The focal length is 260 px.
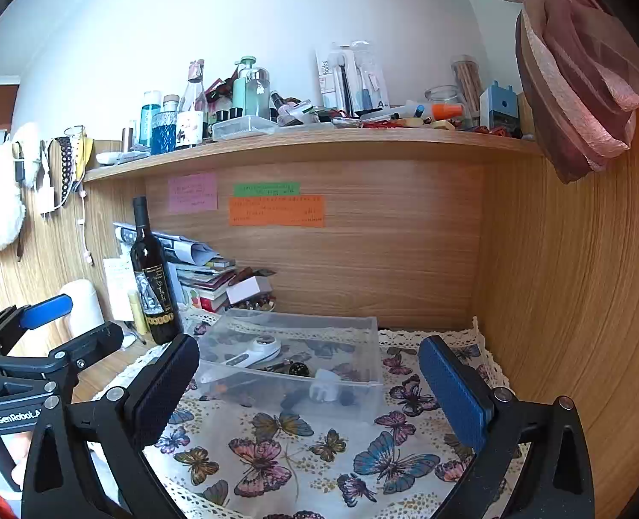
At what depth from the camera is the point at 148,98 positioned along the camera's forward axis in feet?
1.271

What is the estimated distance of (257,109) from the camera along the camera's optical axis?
37.2 cm

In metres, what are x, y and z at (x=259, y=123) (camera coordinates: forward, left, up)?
(0.268, 0.067, 0.156)

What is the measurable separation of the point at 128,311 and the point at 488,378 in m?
0.722

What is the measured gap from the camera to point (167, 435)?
0.237 meters

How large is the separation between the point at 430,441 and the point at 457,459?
4.5cm

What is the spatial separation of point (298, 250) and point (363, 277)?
0.467 feet

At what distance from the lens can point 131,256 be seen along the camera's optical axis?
0.397 m

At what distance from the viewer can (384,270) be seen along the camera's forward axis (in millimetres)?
516

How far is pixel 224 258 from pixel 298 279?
0.180 m

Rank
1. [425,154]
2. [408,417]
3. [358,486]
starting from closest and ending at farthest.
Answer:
[358,486], [408,417], [425,154]

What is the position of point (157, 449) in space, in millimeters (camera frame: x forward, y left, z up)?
(212, 193, -229)

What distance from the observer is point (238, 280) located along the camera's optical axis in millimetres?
501

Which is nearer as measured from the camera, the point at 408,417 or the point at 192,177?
the point at 408,417

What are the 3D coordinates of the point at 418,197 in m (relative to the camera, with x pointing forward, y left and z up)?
(0.464, -0.187, 0.116)

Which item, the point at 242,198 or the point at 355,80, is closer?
the point at 355,80

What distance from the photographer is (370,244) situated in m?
0.508

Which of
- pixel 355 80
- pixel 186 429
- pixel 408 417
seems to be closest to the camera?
pixel 186 429

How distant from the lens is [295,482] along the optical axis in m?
0.201

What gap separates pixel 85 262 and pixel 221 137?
1.388 feet

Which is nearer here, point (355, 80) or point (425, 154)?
point (425, 154)

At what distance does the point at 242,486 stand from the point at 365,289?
0.423m

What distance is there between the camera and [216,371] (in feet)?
0.973
